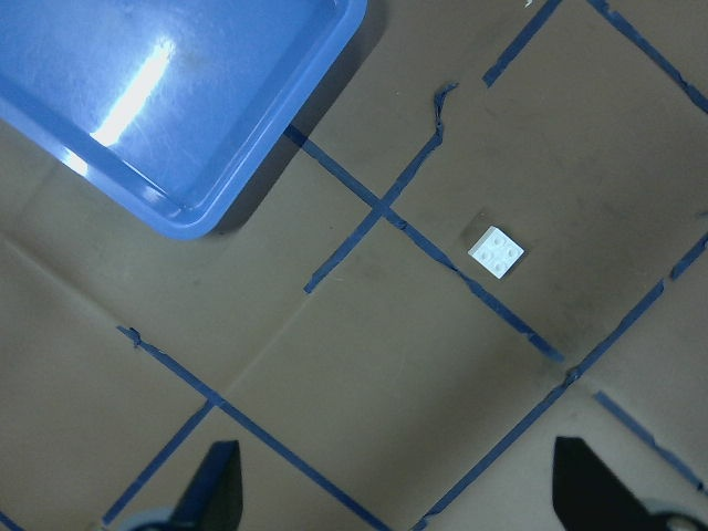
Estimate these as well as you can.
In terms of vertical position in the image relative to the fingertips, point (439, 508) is further down.
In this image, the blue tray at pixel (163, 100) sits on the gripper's left.
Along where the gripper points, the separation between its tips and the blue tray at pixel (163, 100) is 29.6 cm.
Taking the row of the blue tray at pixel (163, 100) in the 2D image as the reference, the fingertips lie below it.
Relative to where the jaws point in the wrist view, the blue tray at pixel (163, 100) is 16.7 cm up.
